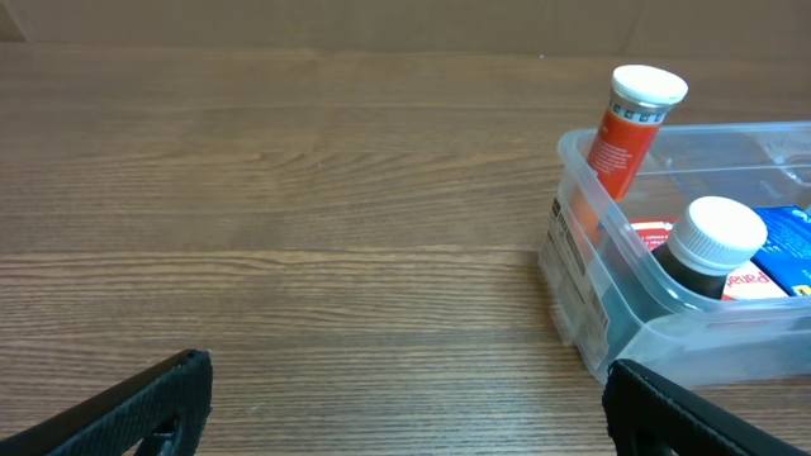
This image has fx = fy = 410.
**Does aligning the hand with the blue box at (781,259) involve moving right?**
yes

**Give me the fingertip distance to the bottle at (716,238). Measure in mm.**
147 mm

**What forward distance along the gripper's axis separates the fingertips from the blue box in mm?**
159 mm

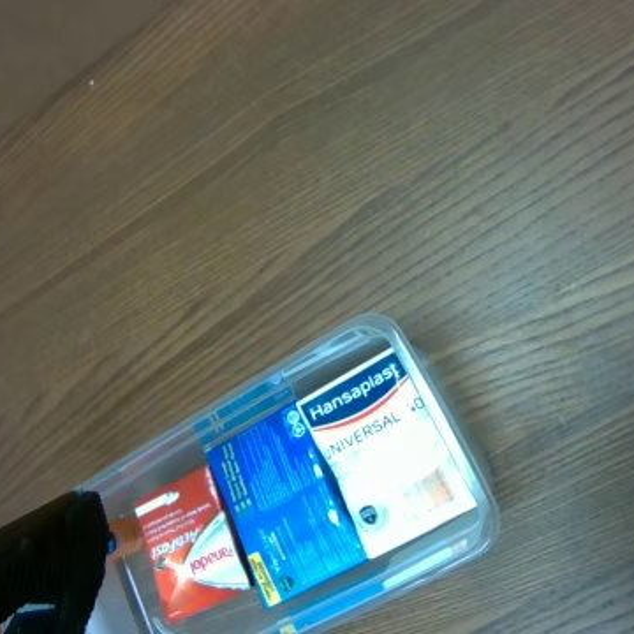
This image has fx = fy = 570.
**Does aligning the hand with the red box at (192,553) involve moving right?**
no

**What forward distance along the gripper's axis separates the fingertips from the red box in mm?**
216 mm

